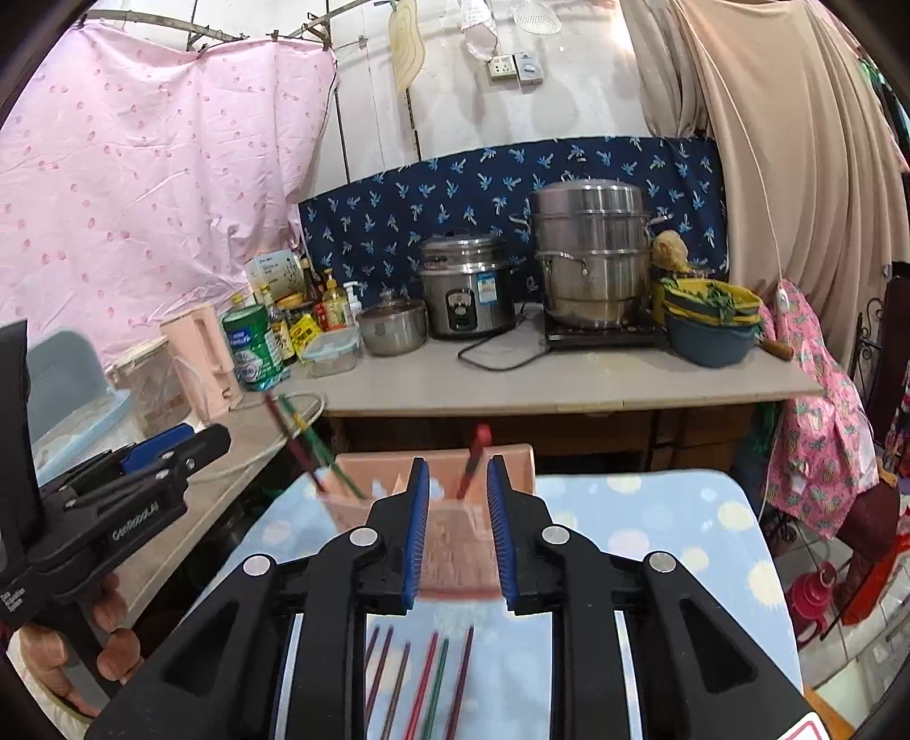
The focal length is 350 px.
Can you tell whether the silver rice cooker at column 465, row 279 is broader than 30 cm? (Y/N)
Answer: N
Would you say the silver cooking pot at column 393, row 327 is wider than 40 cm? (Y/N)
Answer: N
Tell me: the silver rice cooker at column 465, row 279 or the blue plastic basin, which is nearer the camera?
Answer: the blue plastic basin
